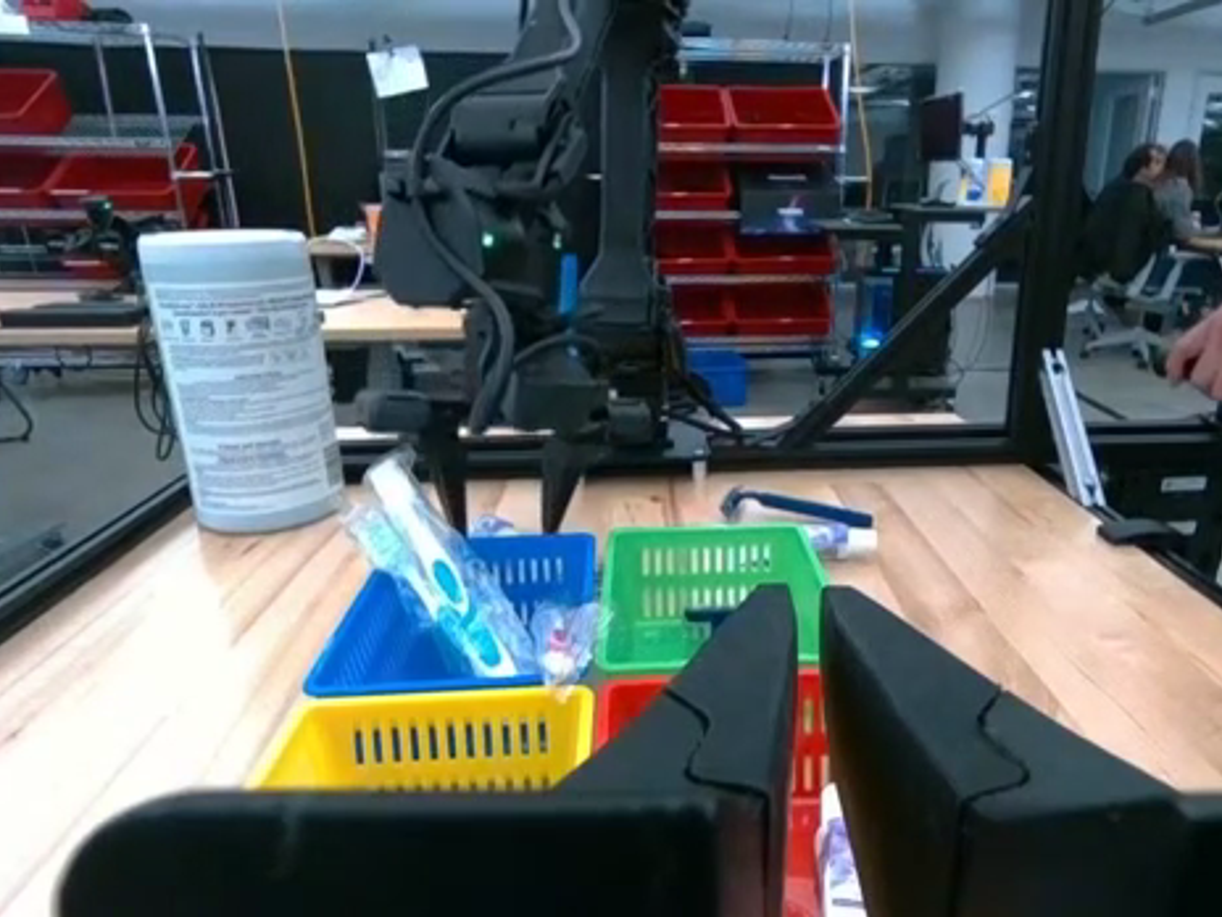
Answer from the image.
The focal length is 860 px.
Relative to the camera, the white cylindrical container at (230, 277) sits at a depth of 574 millimetres.
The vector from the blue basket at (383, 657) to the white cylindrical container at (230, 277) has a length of 339 millimetres.
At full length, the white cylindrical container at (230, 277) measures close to 213 millimetres.
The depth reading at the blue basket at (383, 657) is 389 millimetres.
